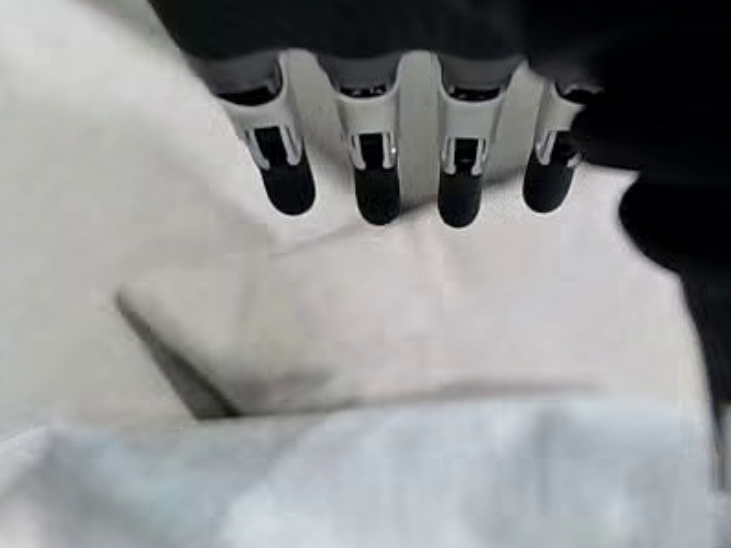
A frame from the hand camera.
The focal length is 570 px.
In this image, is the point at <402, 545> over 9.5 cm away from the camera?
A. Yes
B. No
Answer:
A. Yes
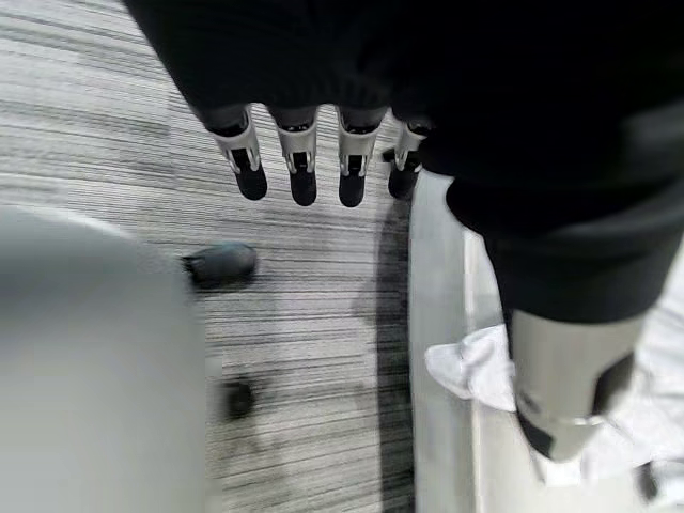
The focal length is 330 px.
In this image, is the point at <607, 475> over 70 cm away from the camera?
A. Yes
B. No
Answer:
B. No
